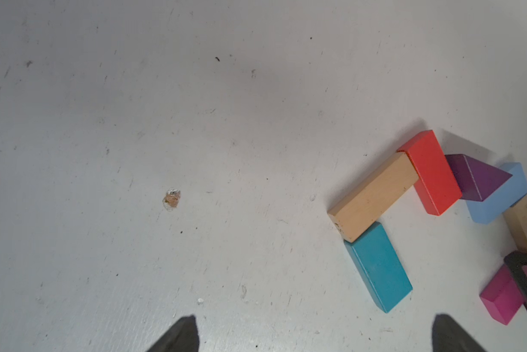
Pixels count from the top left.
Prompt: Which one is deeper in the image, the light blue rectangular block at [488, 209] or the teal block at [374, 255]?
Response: the light blue rectangular block

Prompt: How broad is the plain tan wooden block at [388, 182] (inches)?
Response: 1.1 in

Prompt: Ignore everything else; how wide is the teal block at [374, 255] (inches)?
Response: 1.3 in

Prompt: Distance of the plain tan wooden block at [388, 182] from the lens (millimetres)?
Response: 224 mm

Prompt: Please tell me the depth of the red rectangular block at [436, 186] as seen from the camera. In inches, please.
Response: 9.3 in

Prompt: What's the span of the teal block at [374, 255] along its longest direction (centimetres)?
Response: 6.0 cm

